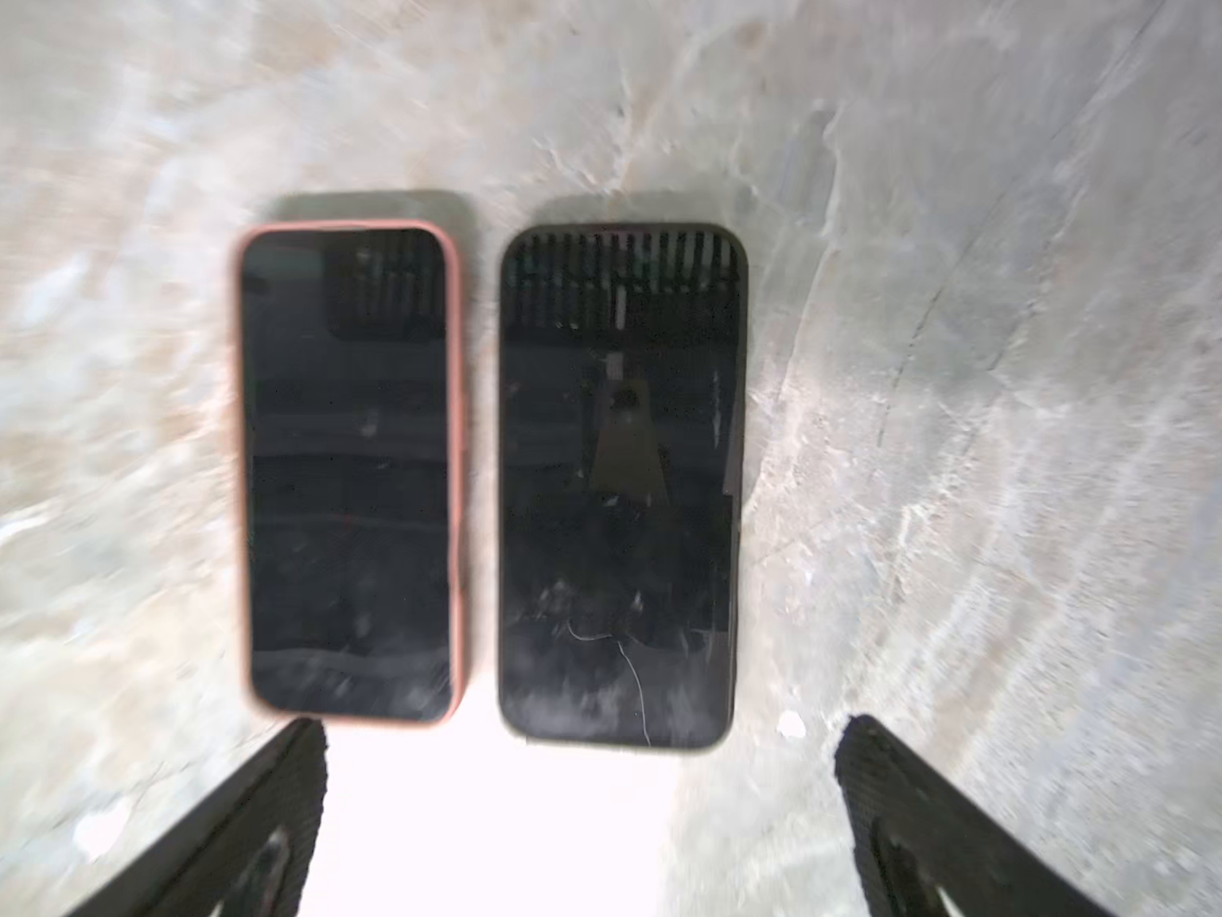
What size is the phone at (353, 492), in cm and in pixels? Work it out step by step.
Actual span ≈ 14.8 cm
Opposite edges: (346, 221), (359, 717)
Apparent span = √((359 − 346)² + (717 − 221)²) = 496 px
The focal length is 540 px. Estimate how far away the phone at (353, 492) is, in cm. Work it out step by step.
Depth = focal length × actual span ÷ apparent span = 540 × 14.8 ÷ 496 = 16.1 cm
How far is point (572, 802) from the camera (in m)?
0.18
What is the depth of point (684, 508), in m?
0.16
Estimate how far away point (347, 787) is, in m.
0.19
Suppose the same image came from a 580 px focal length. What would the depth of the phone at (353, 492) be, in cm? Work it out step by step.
Depth = focal length × actual span ÷ apparent span = 580 × 14.8 ÷ 496 = 17.3 cm
